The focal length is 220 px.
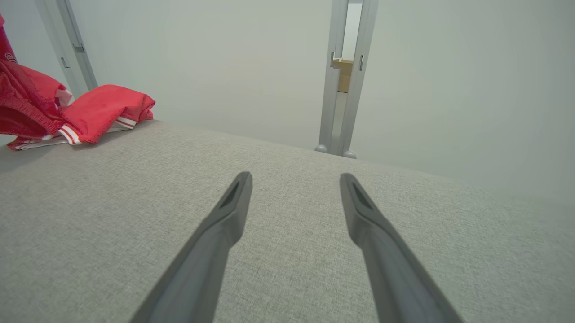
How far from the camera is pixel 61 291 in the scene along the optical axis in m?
0.16

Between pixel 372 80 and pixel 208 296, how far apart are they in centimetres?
59.8

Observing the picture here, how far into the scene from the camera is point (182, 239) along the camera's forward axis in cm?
20.4

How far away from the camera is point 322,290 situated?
0.17 m

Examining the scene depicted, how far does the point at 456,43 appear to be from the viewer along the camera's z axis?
46.4 centimetres

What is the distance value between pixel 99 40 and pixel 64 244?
0.94 metres

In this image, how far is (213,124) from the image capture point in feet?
2.62

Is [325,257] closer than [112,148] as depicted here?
Yes

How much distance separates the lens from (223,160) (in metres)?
0.33

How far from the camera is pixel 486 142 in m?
0.53

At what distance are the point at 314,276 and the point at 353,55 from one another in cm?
53.3

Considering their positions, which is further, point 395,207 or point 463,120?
point 463,120

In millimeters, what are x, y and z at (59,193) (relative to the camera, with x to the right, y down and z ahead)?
(-276, 40, 256)

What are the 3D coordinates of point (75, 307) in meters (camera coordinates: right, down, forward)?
(-0.154, 0.108, 0.152)

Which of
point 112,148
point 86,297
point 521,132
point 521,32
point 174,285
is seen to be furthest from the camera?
point 521,132

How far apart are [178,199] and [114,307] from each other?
11.4 cm

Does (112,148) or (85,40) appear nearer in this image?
(112,148)

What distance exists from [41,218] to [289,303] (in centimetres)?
27.3

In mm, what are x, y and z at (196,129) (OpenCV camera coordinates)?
(-187, -63, 454)

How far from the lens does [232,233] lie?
8.2cm

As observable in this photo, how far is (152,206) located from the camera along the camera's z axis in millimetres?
239

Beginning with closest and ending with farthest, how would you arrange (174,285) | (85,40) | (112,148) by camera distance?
(174,285), (112,148), (85,40)

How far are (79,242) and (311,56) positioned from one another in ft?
1.90
